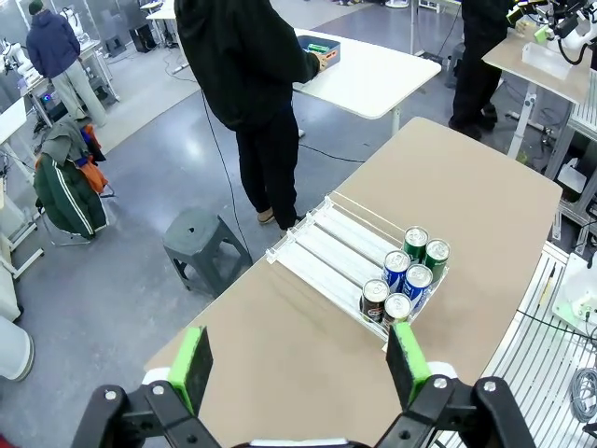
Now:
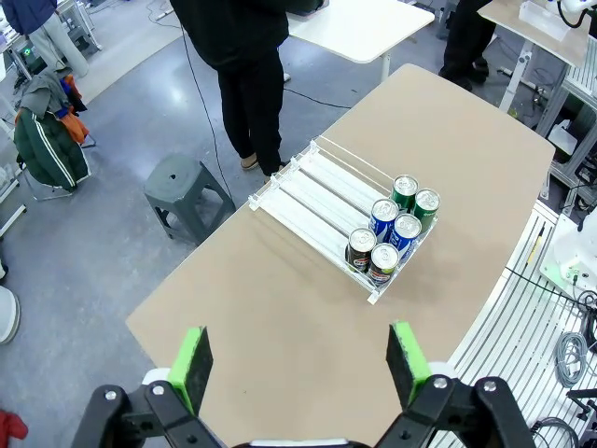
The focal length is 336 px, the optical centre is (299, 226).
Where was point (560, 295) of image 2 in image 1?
[573, 333]
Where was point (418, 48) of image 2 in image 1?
[427, 98]
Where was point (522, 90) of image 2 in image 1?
[531, 132]
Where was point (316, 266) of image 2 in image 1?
[332, 317]
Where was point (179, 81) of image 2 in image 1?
[197, 135]
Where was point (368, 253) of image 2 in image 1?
[382, 303]
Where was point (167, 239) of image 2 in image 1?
[184, 290]
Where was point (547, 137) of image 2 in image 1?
[555, 178]
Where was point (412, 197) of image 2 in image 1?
[423, 247]
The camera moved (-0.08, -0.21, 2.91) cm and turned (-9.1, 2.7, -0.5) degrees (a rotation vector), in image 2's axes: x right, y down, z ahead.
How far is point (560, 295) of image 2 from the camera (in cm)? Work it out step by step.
In image 1: (573, 333)
Lens distortion: too large to triangulate
Depth by eye: about 74.7 cm
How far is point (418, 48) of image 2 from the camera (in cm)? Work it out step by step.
In image 1: (427, 98)
Lens distortion: too large to triangulate
Depth by eye: about 252.8 cm
